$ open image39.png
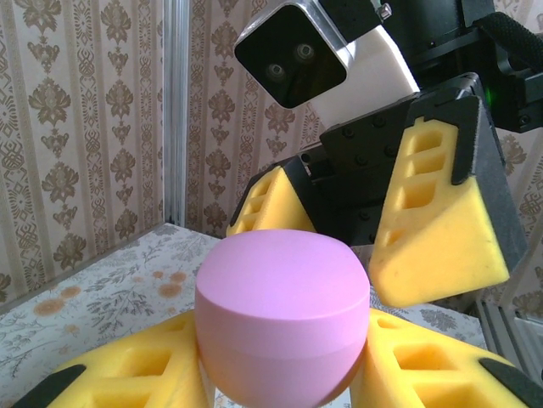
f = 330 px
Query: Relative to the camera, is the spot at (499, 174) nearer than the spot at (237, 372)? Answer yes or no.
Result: no
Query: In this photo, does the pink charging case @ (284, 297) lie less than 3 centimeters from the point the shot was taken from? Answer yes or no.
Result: no
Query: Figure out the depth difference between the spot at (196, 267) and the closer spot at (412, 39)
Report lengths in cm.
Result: 47.5 centimeters
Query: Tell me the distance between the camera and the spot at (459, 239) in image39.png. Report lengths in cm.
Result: 9.0 centimeters
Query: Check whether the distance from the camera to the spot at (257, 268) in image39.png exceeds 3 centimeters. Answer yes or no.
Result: yes
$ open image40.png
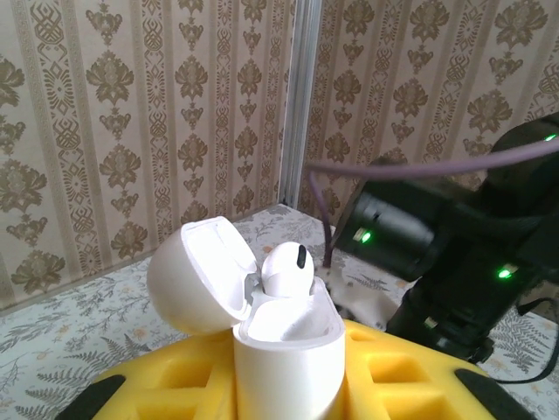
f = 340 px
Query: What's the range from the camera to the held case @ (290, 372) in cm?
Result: 5.7 centimeters
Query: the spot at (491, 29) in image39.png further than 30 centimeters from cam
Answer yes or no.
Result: no
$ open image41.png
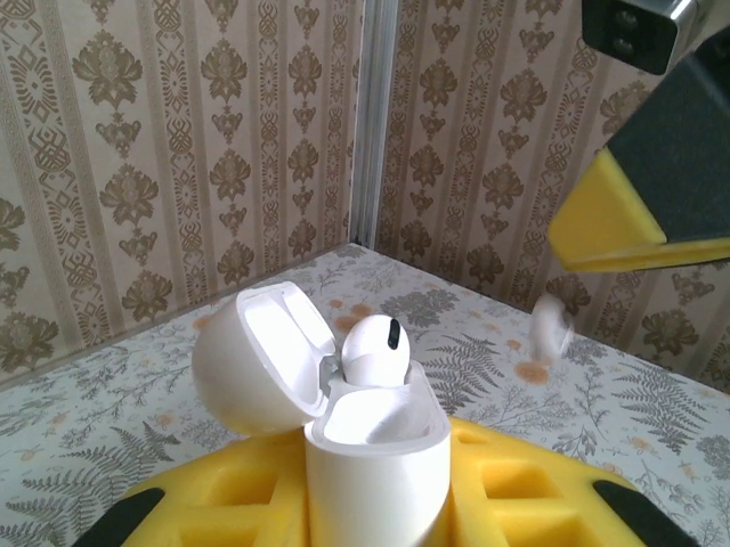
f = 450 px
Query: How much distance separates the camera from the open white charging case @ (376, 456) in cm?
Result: 5.6 centimeters
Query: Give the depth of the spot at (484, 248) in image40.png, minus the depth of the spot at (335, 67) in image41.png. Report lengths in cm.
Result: -50.3 centimeters
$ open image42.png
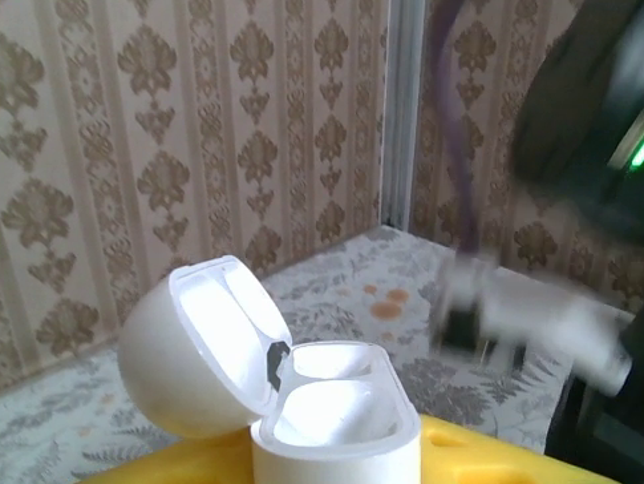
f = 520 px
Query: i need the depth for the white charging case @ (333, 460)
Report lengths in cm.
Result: 5.5 centimeters
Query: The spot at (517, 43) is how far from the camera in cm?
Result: 70.8 centimeters
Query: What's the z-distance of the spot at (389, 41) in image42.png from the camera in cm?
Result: 81.5 centimeters
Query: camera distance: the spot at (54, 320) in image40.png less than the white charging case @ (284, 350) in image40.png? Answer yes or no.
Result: no
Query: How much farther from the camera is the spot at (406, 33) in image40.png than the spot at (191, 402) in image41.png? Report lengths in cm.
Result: 17.5 centimeters
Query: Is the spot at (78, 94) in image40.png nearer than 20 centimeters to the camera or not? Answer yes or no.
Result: no
